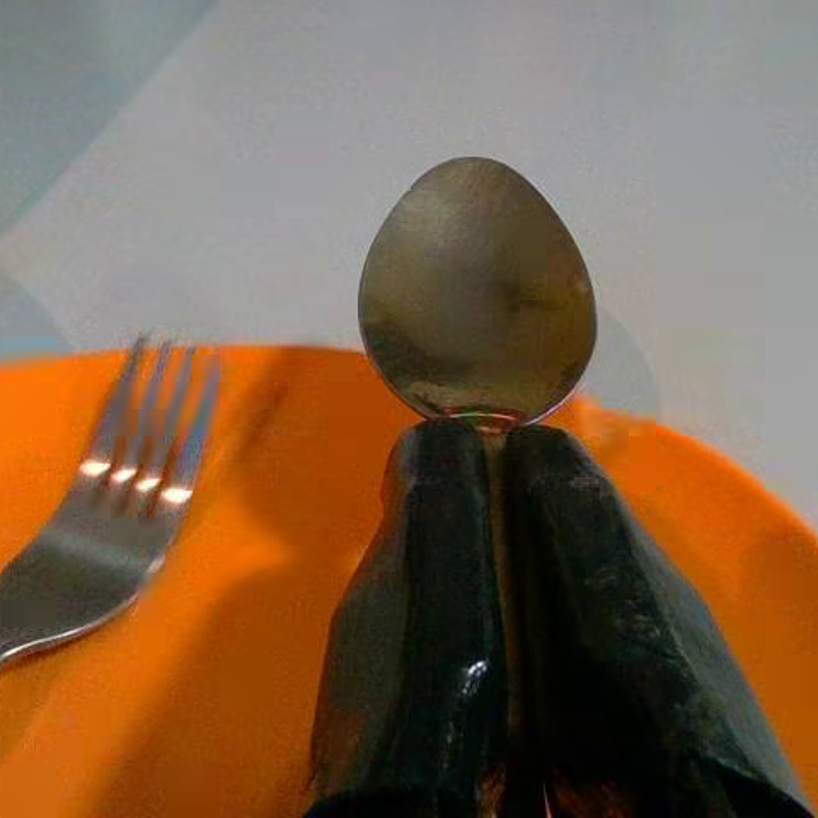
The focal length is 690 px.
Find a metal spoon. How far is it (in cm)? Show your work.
Location: (479, 290)
Endpoints: (389, 213), (570, 394)
Size in the image = sqrt((570 - 389)^2 + (394 - 213)^2) = 256 px
True size: about 4.6 cm
Depth = focal length * true size / size in the image = 690 * 4.6 / 256 = 12.4 cm
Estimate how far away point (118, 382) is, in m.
0.145
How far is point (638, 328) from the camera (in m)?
0.169
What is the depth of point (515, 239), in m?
0.123
